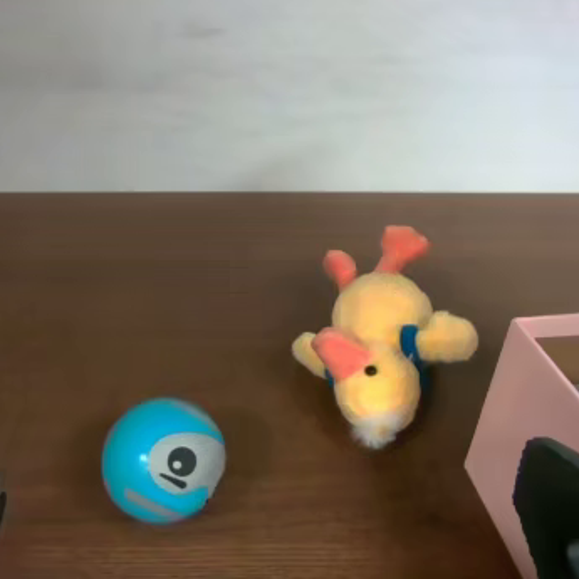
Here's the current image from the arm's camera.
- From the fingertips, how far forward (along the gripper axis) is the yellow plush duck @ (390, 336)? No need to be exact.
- 8 inches.
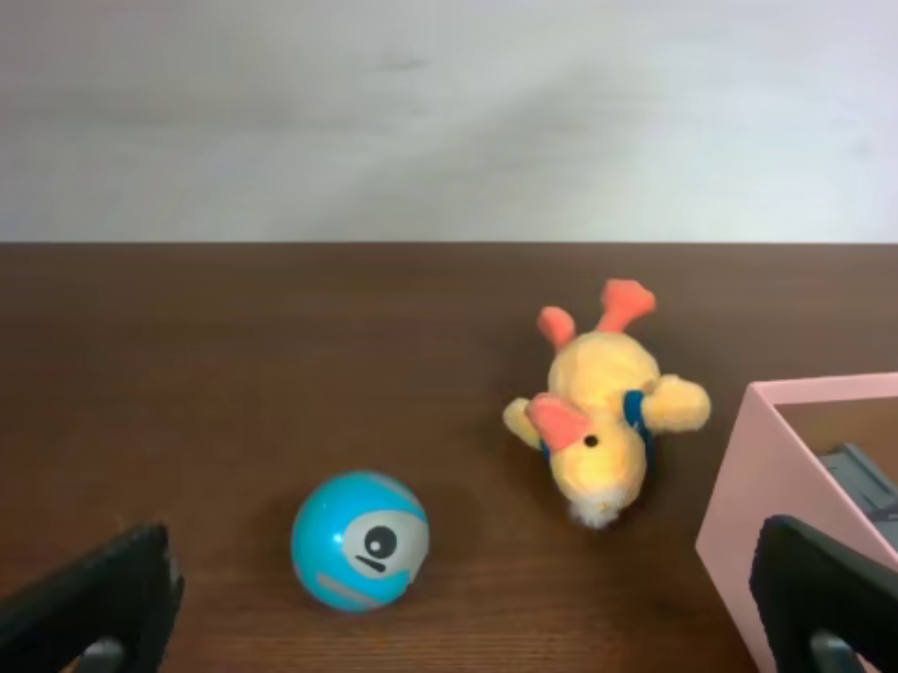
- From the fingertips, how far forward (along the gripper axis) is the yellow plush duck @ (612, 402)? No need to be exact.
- 8 inches.
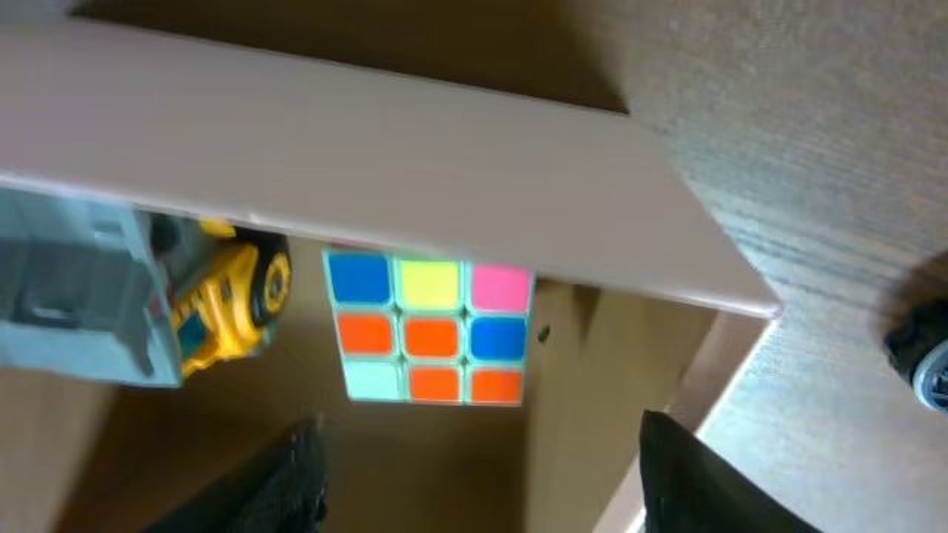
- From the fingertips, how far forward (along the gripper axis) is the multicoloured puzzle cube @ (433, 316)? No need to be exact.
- 2 inches.
